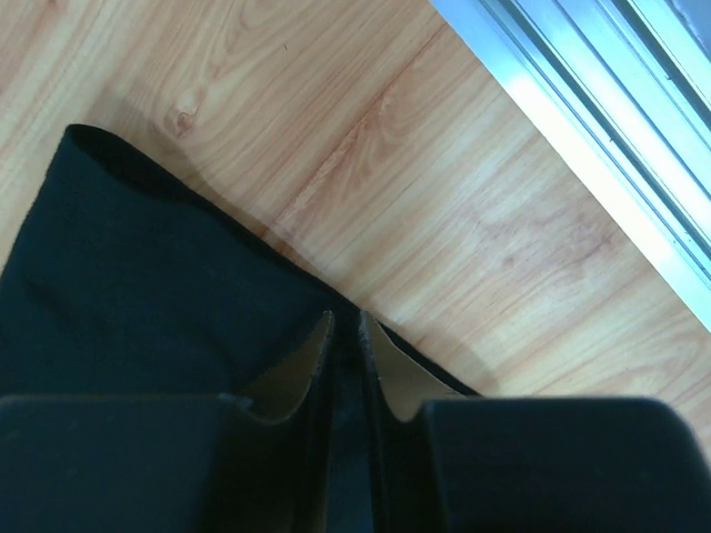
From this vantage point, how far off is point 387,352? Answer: 10.4 centimeters
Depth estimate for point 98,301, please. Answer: 16.2 centimeters
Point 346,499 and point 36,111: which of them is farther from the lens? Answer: point 346,499
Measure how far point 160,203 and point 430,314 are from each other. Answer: 10.3 centimeters
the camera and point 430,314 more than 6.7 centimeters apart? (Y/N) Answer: Y
